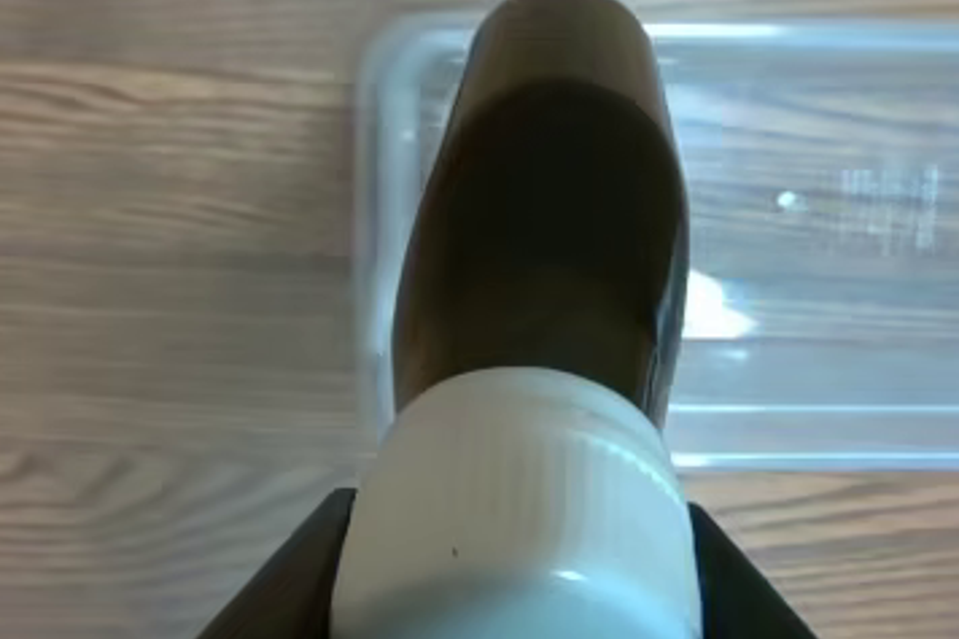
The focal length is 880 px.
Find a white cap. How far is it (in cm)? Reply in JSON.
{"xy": [515, 591], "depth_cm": 6.8}
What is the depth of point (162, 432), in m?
0.363
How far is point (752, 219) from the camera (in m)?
0.356
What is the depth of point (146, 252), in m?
0.349
